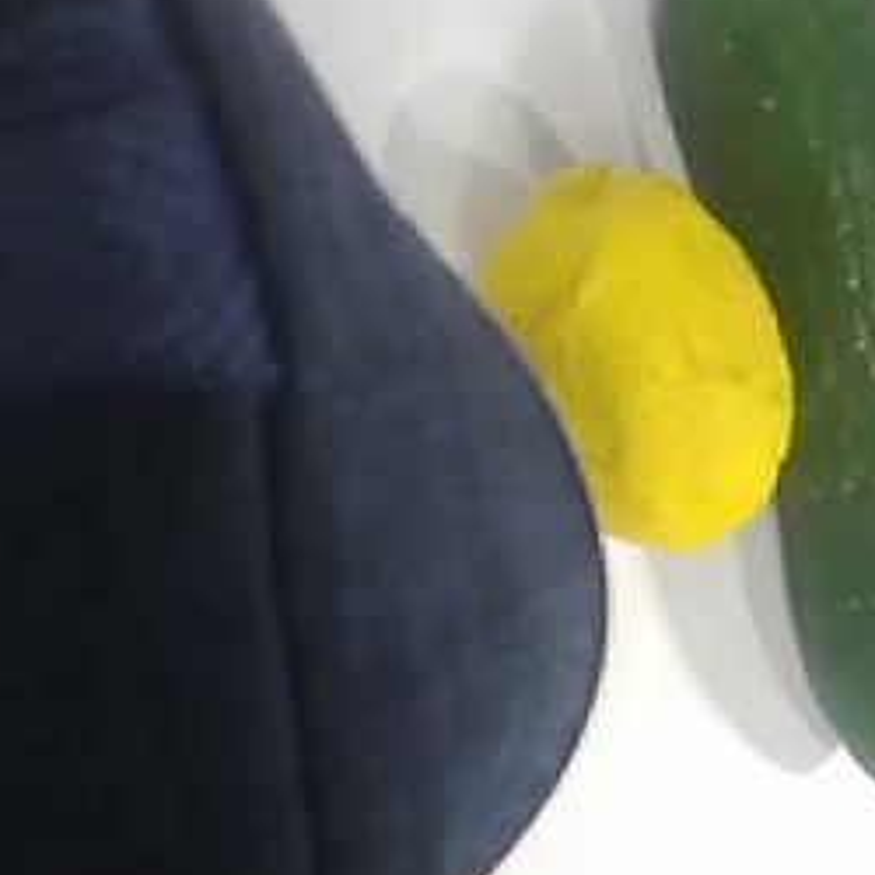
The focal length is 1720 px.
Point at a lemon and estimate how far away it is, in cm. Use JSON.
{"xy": [642, 355], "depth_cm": 27.3}
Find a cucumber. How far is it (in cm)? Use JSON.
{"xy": [855, 320], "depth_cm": 28.7}
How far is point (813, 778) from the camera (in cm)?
35.3
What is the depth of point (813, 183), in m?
0.29
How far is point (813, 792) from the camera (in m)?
0.35
